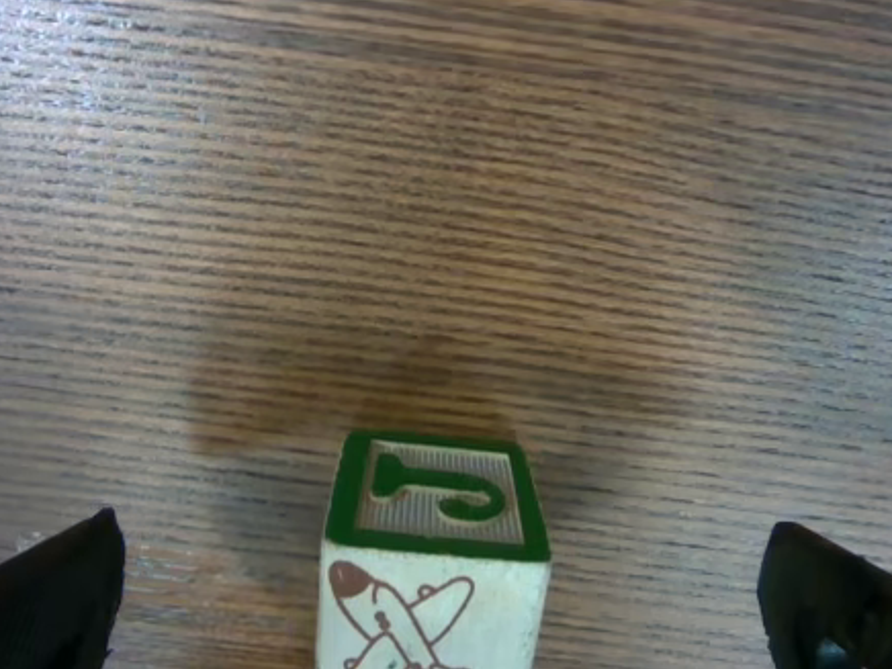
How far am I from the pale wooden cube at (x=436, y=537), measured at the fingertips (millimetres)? 12 millimetres
